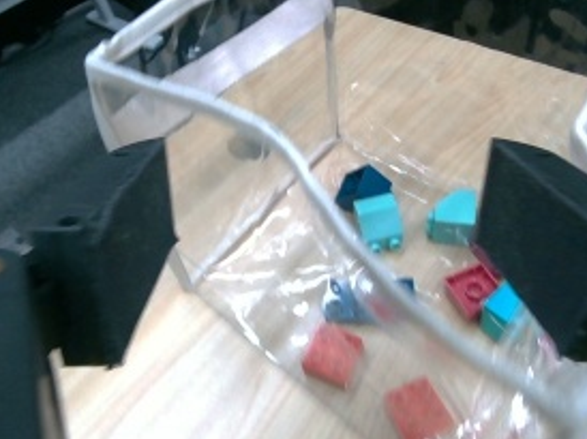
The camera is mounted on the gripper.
the teal block at pixel (380, 223) measured width (cm) = 3.1
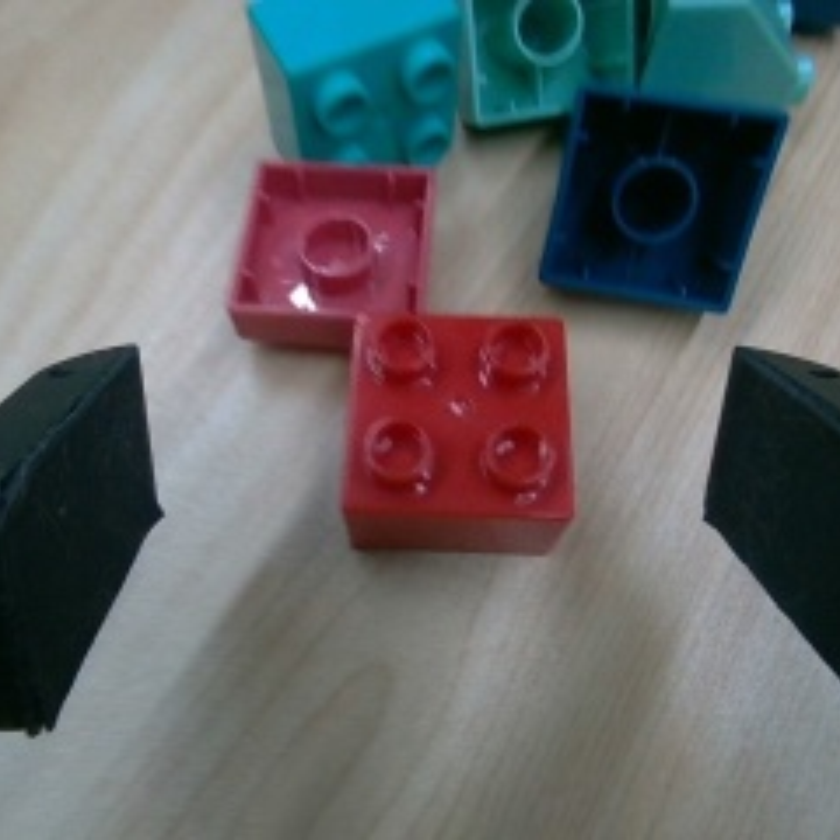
the blue brick at pixel (670, 162) measured width (cm) = 3.1
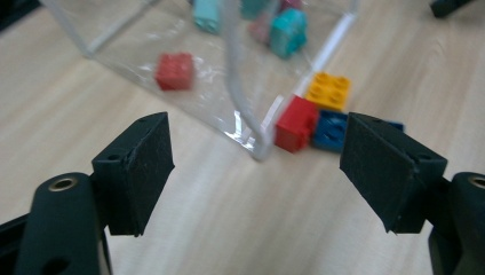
the yellow brick at pixel (327, 92) measured width (cm) = 3.0
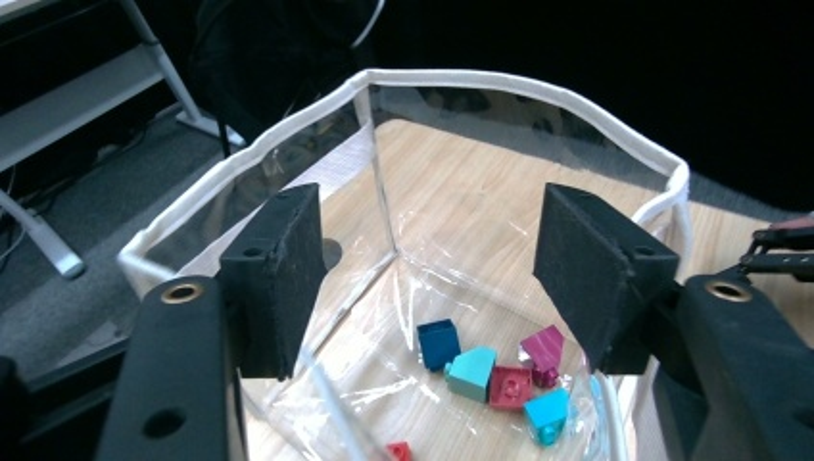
the light blue block at pixel (467, 371) measured width (cm) = 3.2
